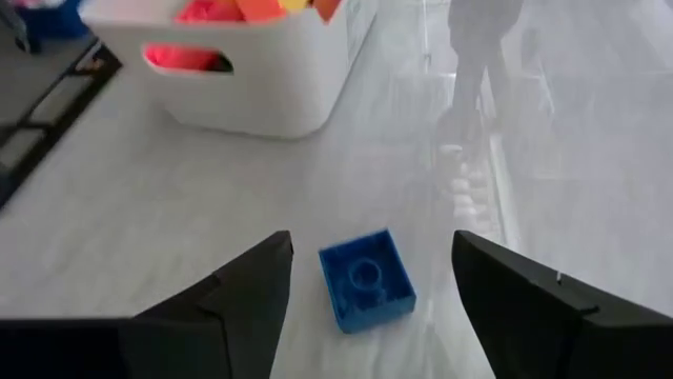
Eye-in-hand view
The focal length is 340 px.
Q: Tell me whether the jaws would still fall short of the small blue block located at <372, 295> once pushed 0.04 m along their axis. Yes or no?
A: No
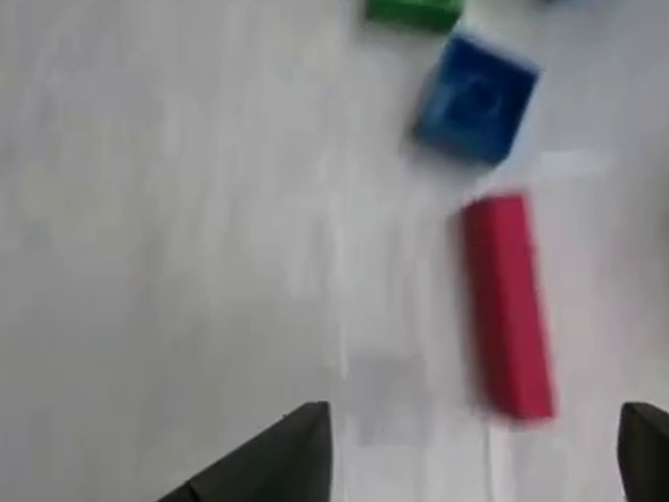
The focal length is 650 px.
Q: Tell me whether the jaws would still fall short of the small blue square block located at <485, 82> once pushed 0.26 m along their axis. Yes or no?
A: No
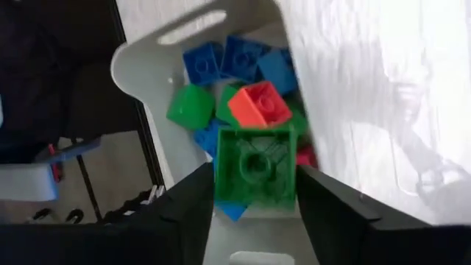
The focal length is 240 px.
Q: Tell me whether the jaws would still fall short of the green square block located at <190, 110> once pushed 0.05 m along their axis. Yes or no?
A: Yes
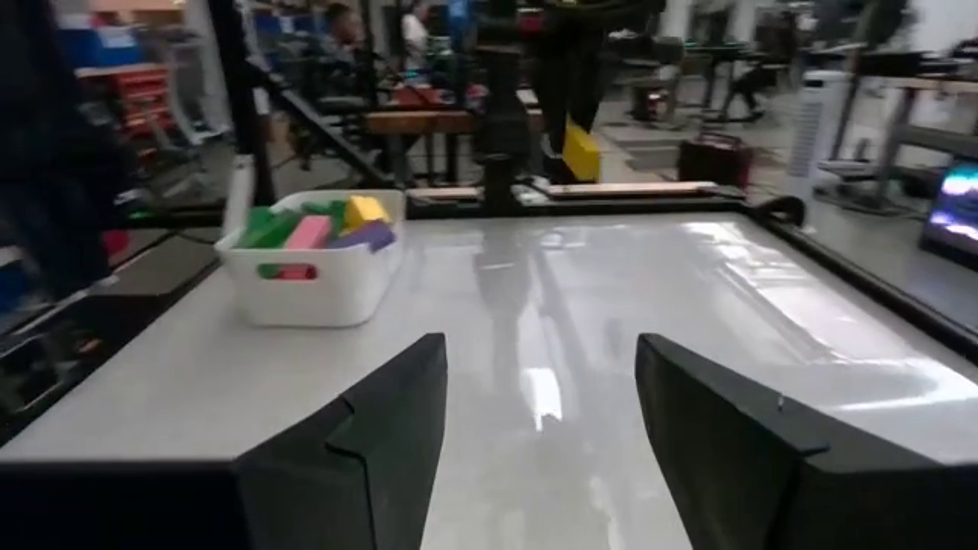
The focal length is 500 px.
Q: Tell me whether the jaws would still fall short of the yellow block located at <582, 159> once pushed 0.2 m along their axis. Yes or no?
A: Yes
